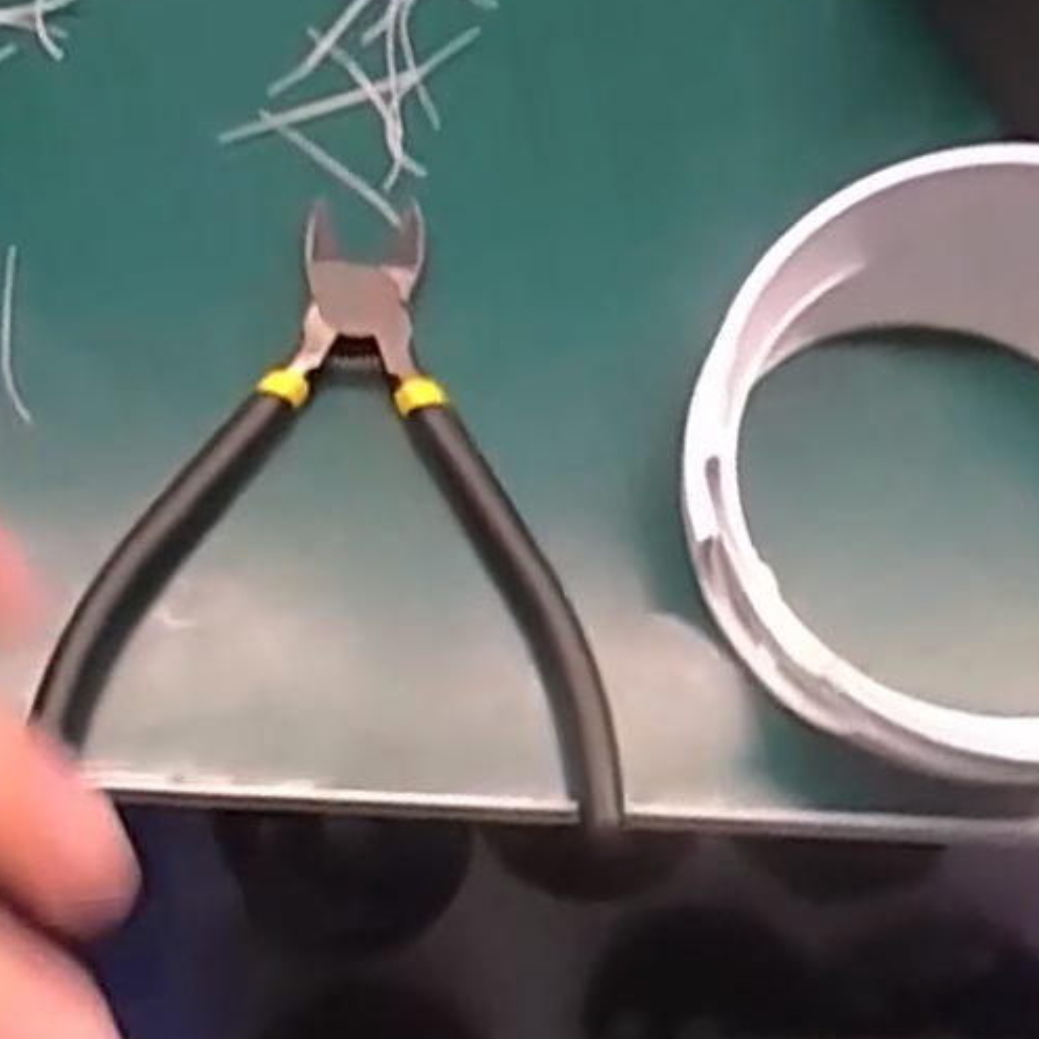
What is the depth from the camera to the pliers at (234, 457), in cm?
31.7
